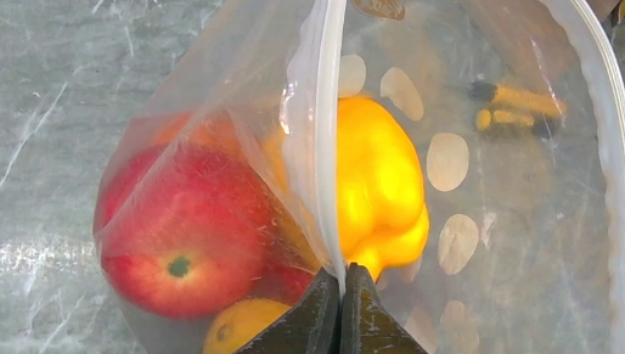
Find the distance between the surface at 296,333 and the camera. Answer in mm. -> Maybe 92 mm.
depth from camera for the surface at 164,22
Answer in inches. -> Close to 14.3 in.
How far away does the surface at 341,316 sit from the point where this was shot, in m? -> Its depth is about 0.104 m.
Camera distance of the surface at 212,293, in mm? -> Close to 227 mm.
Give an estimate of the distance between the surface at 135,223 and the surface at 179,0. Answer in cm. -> I get 19.7 cm.
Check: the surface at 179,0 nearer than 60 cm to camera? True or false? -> True
